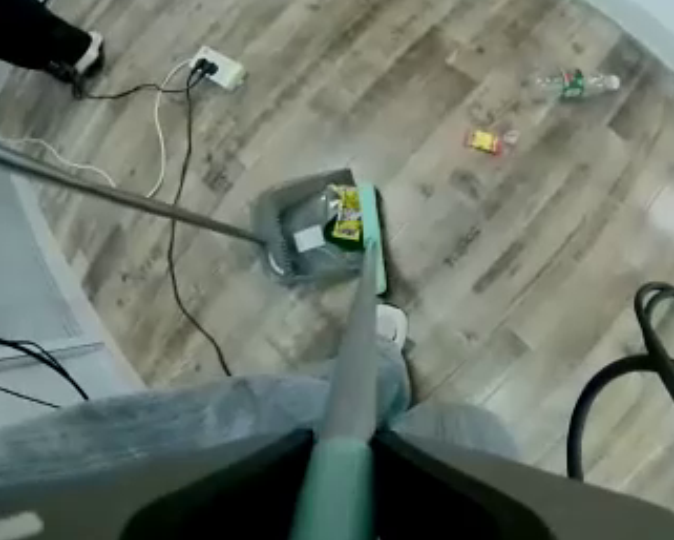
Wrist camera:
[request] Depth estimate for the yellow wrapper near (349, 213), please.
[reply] Roughly 69.2 centimetres
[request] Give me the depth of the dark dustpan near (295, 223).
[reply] Roughly 74.1 centimetres
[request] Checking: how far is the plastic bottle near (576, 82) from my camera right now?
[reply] Roughly 55.4 centimetres
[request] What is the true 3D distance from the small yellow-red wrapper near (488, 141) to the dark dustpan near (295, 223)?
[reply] Roughly 48.5 centimetres
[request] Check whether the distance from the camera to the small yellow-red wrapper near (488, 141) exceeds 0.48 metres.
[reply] Yes
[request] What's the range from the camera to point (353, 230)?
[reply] Roughly 68.7 centimetres
